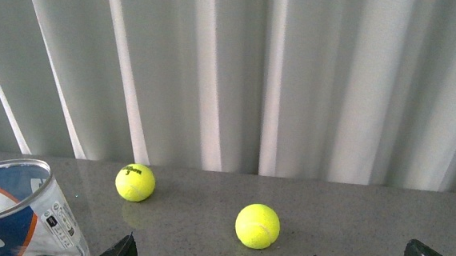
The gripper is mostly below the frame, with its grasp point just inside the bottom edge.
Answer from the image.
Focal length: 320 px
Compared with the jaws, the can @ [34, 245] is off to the left.
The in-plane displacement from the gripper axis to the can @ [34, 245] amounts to 18.0 centimeters left and 11.5 centimeters down.
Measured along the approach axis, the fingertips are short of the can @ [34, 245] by 12.4 centimeters.
